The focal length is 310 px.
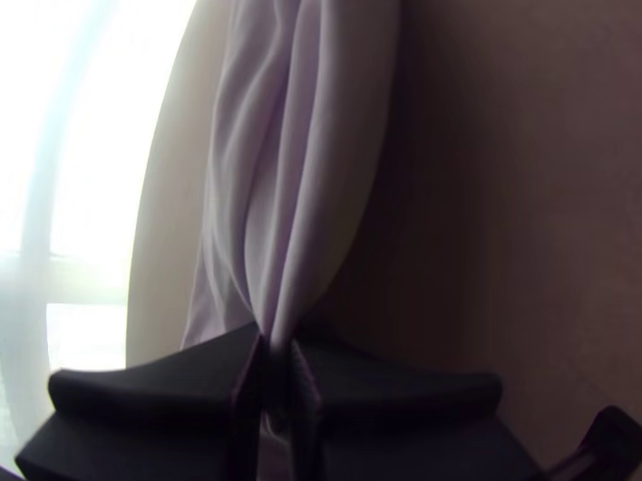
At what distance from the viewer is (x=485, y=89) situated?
0.098 metres

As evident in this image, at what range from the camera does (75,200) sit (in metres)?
0.388

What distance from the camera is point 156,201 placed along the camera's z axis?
0.914 ft

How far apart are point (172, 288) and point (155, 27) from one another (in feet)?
1.684

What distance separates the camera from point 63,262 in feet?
1.252

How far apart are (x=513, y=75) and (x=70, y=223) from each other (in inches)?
22.04

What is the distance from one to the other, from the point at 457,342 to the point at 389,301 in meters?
0.031

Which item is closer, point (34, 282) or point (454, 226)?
point (454, 226)

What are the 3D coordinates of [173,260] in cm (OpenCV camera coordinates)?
(-12.0, 1.6, 23.5)

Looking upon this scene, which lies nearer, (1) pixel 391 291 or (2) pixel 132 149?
(1) pixel 391 291

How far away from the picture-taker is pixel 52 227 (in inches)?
14.26

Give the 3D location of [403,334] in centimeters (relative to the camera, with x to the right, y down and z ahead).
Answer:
(3.1, 3.5, 11.0)

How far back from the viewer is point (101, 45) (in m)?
0.367

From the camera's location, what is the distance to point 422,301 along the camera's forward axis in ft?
0.354

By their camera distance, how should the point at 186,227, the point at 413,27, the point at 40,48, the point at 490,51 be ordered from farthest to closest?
1. the point at 40,48
2. the point at 186,227
3. the point at 413,27
4. the point at 490,51

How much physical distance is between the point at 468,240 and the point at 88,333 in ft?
1.878

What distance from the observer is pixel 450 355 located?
3.84 inches

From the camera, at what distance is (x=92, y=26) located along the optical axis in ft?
1.132

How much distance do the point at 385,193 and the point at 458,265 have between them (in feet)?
0.135

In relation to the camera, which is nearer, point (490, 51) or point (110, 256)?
point (490, 51)

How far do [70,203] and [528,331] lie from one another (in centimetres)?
56.1

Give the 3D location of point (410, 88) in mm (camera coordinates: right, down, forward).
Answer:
(40, -64, 119)

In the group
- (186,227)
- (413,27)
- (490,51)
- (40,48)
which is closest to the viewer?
(490,51)
